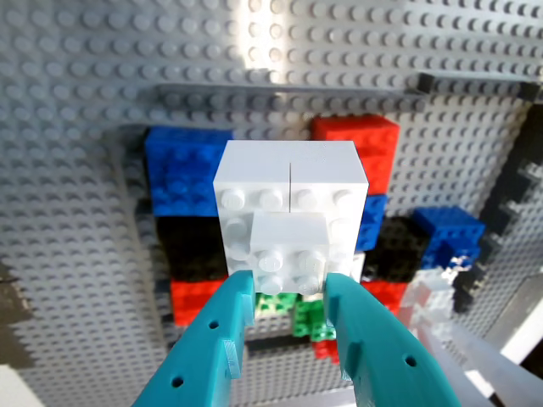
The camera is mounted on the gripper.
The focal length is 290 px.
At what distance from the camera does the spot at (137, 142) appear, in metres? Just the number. 0.126
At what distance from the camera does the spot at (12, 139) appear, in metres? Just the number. 0.119
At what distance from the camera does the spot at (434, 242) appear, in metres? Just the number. 0.168
